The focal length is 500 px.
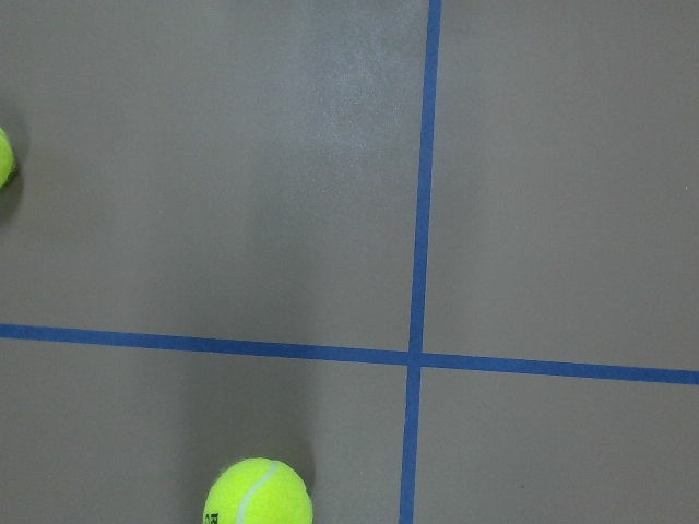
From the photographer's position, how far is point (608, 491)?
362 mm

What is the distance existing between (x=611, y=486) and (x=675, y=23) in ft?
1.205

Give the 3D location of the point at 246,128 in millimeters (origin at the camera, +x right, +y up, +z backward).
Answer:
(-80, 103, -392)

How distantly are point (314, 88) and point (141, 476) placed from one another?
0.316 m

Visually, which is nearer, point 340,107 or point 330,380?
point 330,380

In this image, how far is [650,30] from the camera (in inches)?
15.99

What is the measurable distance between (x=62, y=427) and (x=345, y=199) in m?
0.266

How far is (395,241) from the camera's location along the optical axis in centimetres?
38.3

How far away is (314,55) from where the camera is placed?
1.314 feet

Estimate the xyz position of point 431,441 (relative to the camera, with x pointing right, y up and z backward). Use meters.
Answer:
(0.060, -0.132, -0.365)

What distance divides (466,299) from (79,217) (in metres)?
0.300

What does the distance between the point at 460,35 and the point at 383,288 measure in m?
0.213

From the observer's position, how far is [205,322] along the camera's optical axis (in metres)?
0.374

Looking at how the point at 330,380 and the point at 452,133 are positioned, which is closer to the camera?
the point at 330,380

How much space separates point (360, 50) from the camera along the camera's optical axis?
401 mm

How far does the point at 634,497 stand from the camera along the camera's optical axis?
36.2 centimetres

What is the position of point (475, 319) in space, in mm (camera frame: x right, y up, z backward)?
(94, -44, -376)

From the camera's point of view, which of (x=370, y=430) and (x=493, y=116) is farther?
(x=493, y=116)

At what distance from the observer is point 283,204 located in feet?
1.265

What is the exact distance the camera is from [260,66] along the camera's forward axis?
399 mm

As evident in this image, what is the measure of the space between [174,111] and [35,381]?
22.6 cm
